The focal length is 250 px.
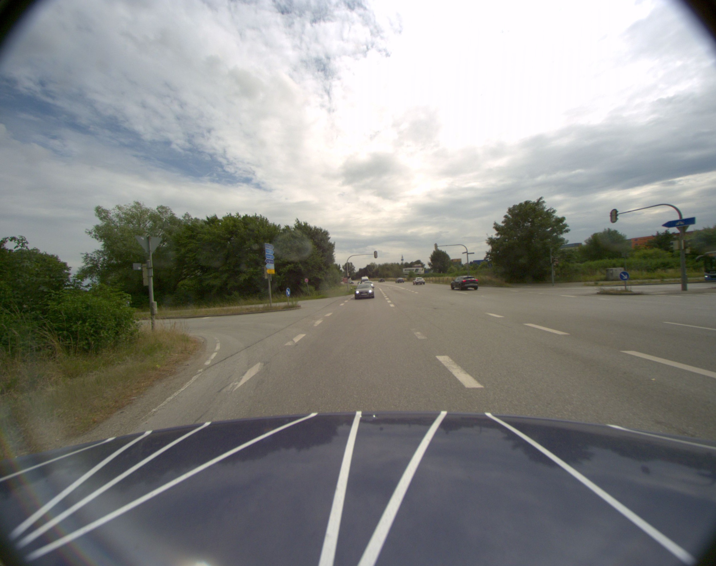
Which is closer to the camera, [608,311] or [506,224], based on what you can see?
[608,311]

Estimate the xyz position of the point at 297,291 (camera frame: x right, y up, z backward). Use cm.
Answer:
(-784, -80, -3205)

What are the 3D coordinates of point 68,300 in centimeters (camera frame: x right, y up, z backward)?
(-735, -37, -635)

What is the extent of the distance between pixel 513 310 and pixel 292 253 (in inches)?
1049

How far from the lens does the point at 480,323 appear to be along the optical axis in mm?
8555

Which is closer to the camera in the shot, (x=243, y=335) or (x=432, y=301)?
(x=243, y=335)

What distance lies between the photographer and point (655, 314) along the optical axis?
8795 mm

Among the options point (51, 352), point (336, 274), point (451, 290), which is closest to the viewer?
point (51, 352)

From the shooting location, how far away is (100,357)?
230 inches

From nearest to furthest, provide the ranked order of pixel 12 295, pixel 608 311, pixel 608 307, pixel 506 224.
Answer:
pixel 12 295, pixel 608 311, pixel 608 307, pixel 506 224

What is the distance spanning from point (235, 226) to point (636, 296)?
1454 inches

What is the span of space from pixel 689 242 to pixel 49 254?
11860 cm

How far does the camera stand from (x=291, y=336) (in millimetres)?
8644

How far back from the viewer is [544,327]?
24.8 ft

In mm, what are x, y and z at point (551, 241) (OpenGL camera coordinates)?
(21631, 5028, -28353)

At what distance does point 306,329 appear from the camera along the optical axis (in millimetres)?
9877

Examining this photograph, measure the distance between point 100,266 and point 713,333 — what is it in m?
45.6

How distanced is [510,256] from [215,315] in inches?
1366

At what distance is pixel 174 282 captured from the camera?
3439 centimetres

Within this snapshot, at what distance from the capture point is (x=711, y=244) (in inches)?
1434

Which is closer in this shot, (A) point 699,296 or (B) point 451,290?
(A) point 699,296

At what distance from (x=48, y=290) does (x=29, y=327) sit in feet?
4.41

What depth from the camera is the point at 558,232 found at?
30.6 metres
